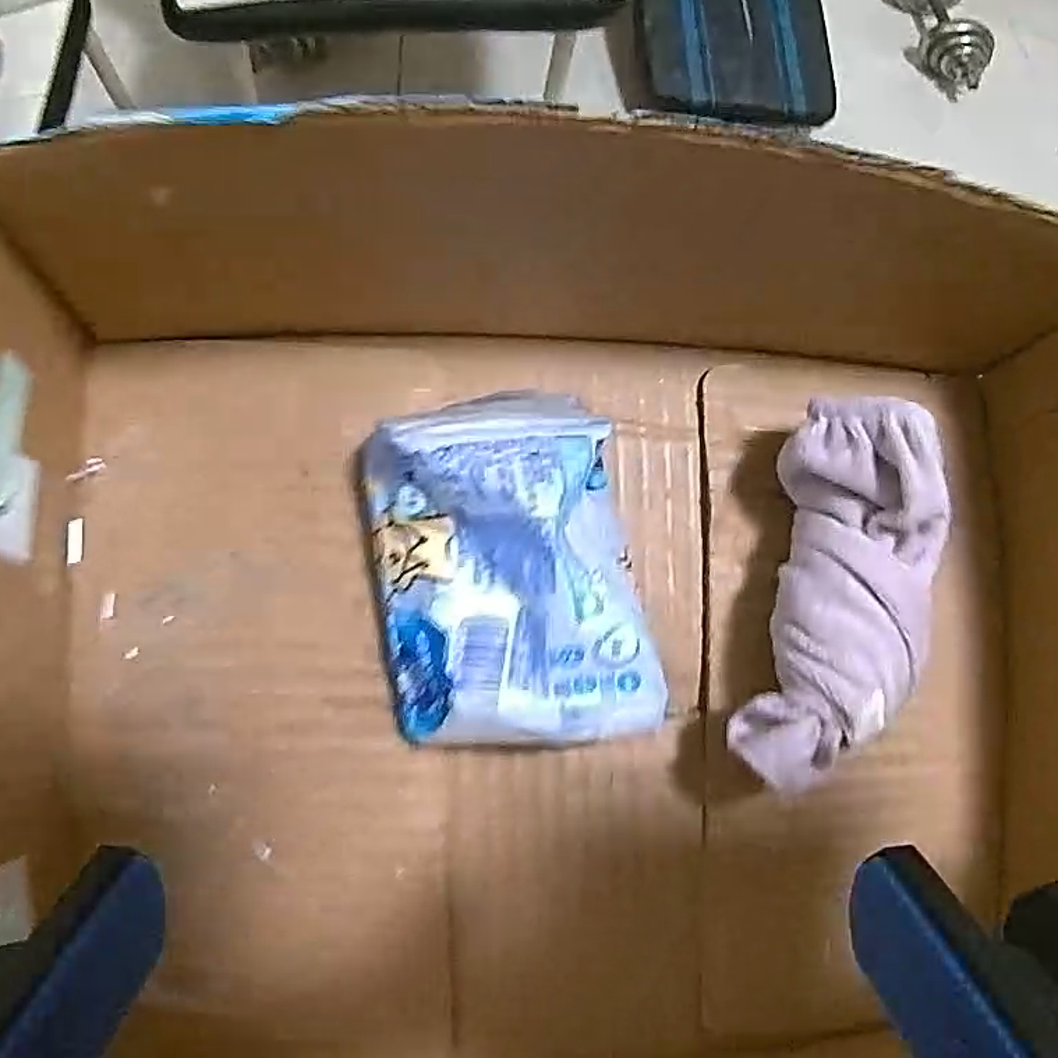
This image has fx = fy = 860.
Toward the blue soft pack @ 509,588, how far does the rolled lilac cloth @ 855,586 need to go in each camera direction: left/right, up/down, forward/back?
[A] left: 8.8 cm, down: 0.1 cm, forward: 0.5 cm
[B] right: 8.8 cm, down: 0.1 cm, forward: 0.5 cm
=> A
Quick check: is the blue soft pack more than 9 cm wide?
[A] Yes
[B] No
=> B
